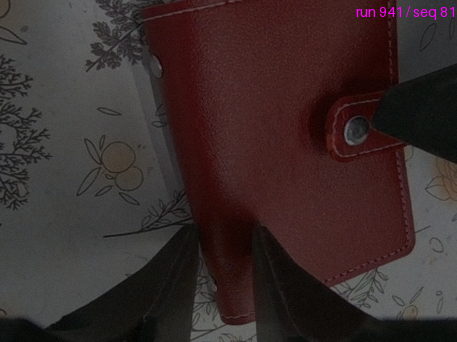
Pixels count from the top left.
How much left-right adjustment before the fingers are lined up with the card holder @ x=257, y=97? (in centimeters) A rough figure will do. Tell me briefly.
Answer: 1 cm to the right, approximately.
